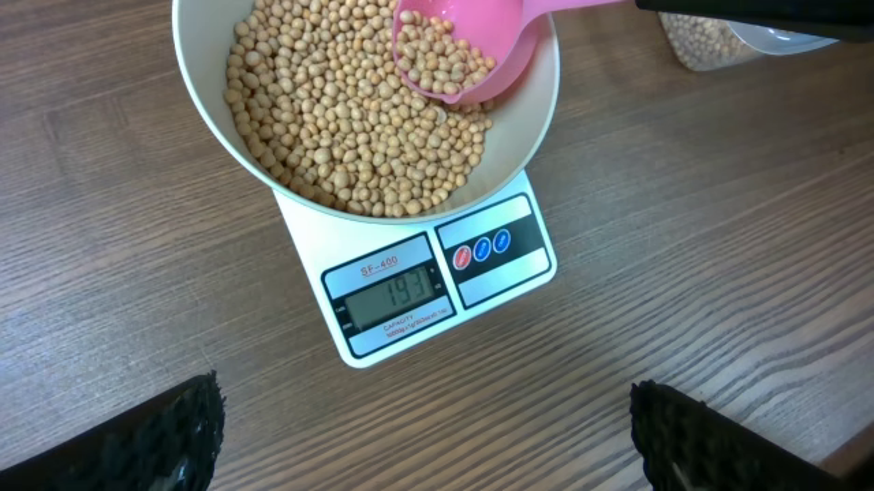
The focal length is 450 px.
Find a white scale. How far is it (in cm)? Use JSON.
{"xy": [404, 278], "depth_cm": 26.6}
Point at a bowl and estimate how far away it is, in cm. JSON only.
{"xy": [193, 36], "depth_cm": 17.9}
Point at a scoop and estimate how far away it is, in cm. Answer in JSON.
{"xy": [493, 22], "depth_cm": 23.7}
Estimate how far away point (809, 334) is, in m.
0.365
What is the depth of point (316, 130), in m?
0.220
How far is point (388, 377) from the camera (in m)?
0.275
